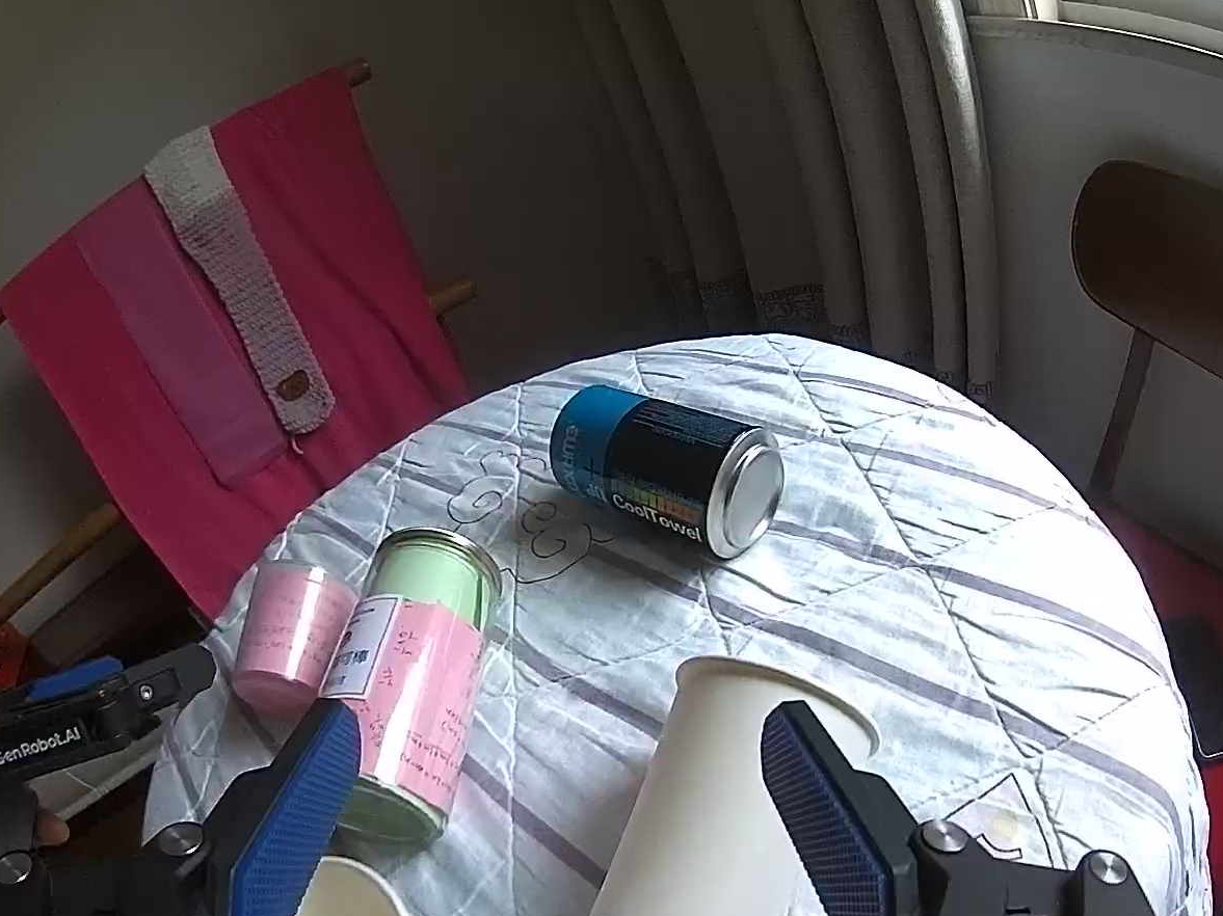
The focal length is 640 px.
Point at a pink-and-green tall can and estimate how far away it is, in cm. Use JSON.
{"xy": [420, 680], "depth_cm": 24.2}
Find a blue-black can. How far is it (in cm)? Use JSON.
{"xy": [662, 469], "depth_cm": 28.8}
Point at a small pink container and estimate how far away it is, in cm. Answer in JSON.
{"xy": [288, 627], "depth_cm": 30.2}
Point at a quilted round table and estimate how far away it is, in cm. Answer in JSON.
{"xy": [932, 582], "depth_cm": 24.6}
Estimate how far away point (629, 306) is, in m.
1.43
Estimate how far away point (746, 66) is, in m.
0.70
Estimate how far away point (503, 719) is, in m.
0.28
